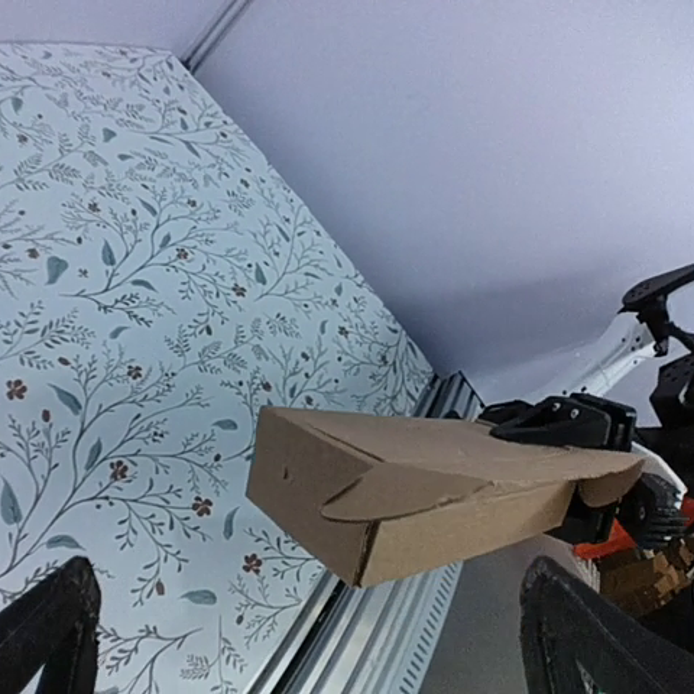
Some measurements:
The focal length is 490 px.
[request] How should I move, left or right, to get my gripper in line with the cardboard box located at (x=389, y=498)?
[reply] right
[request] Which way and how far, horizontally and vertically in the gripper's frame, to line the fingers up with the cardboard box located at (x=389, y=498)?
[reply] 0.029 m to the right, 0.038 m down
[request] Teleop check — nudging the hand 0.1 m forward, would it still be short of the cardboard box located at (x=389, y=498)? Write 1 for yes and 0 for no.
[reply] 0
